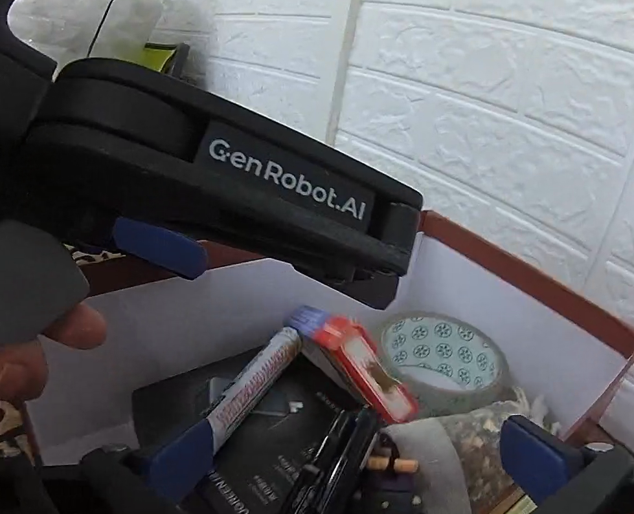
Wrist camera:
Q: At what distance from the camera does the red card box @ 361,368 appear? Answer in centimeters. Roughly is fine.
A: 23 centimeters.
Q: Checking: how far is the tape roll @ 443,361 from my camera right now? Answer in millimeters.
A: 335 millimeters.
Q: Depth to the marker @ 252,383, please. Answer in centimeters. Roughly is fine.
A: 23 centimeters.
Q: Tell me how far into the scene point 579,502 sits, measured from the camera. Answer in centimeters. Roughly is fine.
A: 6 centimeters.
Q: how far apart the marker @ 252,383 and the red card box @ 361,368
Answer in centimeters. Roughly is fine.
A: 5 centimeters.
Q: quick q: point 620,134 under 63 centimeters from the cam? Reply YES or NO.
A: YES.
